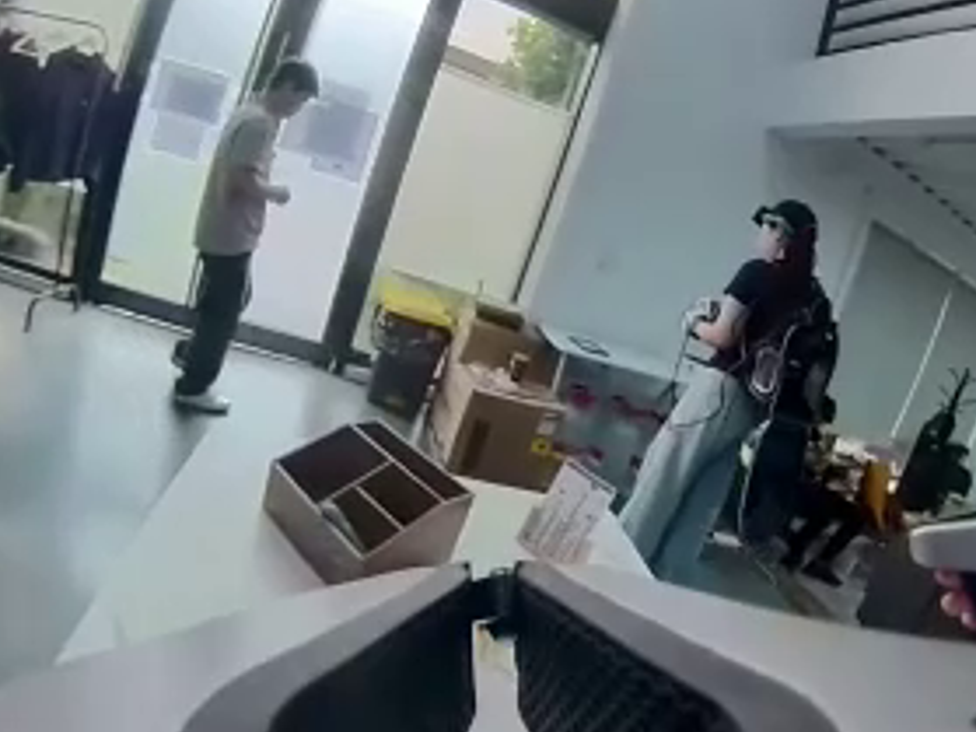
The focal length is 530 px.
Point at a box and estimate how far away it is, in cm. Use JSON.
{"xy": [369, 495], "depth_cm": 62.3}
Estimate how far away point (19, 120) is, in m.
2.035
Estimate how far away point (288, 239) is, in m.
2.974
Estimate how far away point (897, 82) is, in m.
2.181
